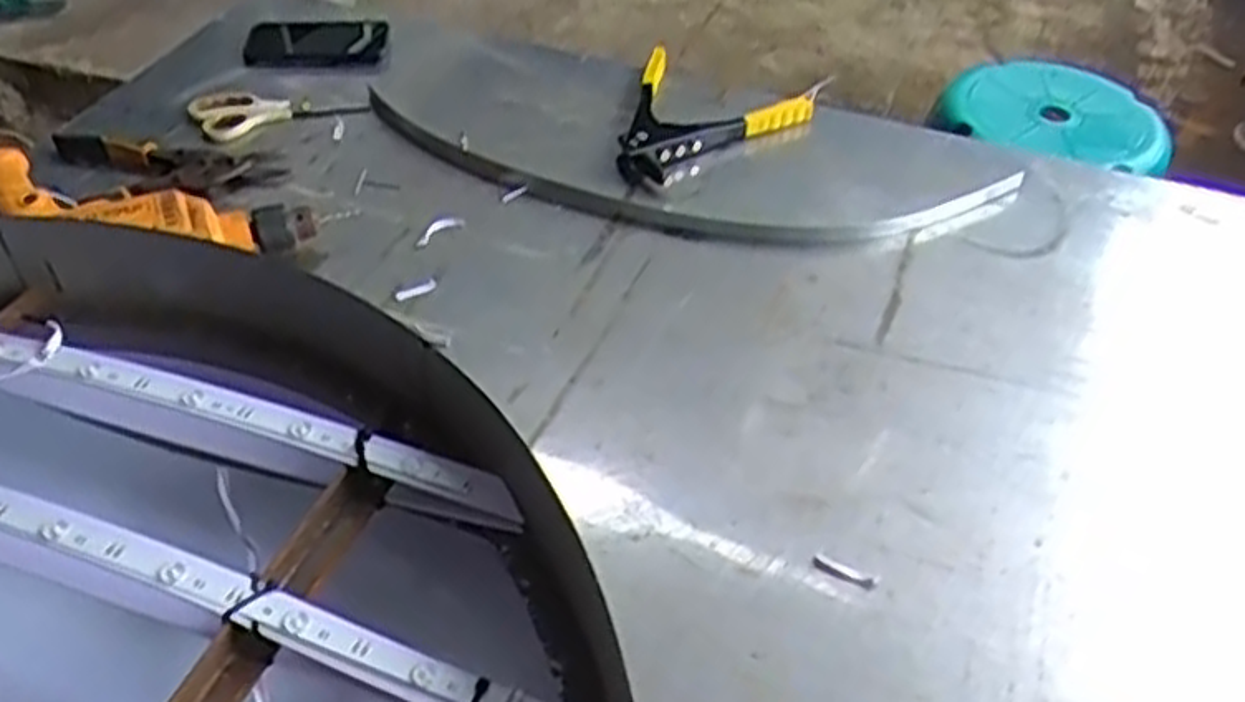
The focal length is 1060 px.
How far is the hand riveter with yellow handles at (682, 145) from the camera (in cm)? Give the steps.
Endpoints: (638, 81), (831, 81)
Real size ≈ 21.1 cm
Size in the image = 831 - 638 = 193 px
Depth = focal length * real size / size in the image = 1060 * 21.1 / 193 = 115.9 cm
